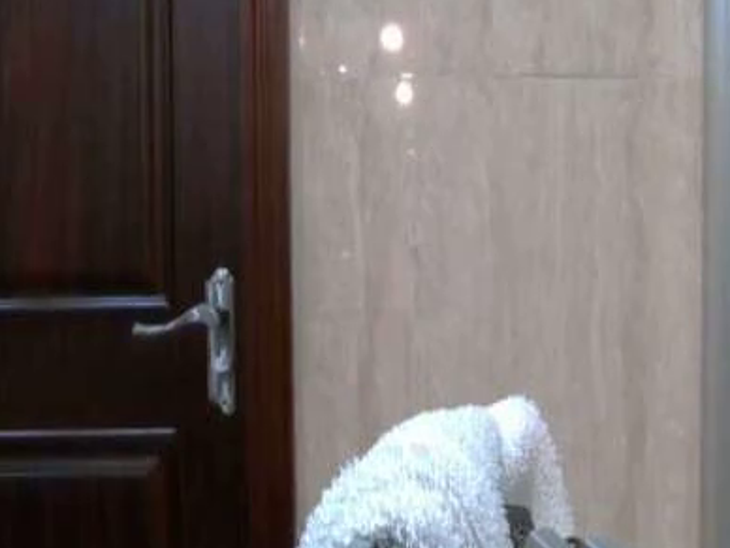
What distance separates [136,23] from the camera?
0.894 metres

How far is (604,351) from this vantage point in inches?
27.91

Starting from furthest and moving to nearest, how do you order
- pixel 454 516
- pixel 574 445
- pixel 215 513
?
pixel 215 513
pixel 574 445
pixel 454 516

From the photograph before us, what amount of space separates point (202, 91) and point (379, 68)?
0.881 ft

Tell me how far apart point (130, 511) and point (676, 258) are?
0.764 m

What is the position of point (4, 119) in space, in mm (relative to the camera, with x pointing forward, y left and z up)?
(909, 486, 155)

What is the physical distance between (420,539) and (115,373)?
2.633 ft

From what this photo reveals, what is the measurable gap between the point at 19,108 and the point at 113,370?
0.297m

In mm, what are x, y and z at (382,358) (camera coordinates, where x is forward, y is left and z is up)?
(741, -24, -77)

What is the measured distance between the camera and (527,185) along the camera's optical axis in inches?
28.65

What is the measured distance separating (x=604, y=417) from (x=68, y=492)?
0.725 metres

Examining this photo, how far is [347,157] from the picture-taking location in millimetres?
755

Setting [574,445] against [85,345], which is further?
[85,345]

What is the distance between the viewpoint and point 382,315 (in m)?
0.743

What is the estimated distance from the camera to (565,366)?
714 mm

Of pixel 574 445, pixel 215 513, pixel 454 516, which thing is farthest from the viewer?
pixel 215 513

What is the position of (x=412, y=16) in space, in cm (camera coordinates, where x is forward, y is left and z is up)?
(75.2, -6.0, 23.2)

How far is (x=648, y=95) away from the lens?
0.714 metres

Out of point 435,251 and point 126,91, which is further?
point 126,91

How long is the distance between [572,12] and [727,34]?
179 millimetres

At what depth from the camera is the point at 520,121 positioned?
73.2 cm

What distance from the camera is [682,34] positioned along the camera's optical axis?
2.336 ft

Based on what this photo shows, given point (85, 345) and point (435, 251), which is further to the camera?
point (85, 345)
